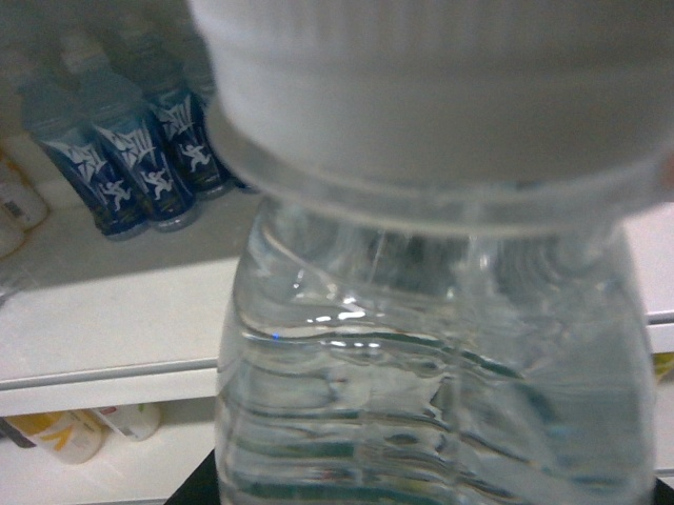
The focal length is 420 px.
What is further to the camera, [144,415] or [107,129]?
[144,415]

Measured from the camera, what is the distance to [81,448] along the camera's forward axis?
62.7 cm

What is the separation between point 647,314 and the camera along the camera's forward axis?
288 mm

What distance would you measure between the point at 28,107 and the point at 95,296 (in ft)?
0.69

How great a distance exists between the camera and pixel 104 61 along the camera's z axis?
423mm

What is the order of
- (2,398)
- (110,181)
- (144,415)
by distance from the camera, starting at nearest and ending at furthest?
(2,398)
(110,181)
(144,415)

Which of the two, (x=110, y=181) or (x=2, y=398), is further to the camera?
(x=110, y=181)

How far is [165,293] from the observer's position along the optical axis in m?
0.44

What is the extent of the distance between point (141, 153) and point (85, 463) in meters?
0.49

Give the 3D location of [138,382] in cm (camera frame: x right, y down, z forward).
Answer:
(-18.1, 10.2, 36.5)

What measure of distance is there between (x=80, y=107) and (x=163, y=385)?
1.007 ft

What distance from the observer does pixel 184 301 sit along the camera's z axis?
421 millimetres

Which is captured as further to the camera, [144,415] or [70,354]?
[144,415]

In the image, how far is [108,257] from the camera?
51.7 cm

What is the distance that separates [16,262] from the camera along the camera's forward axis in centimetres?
55.9

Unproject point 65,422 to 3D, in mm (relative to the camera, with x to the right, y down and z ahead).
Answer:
(-400, 224, 598)

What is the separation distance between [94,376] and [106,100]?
0.28 metres

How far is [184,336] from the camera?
1.254 feet

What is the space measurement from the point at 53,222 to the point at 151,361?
0.40 m

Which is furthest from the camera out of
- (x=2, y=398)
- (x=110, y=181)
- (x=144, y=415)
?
(x=144, y=415)

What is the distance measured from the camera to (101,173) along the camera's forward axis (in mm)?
490

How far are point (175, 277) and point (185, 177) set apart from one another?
5.78 inches

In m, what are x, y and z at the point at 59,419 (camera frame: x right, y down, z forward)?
(-0.402, 0.216, 0.588)
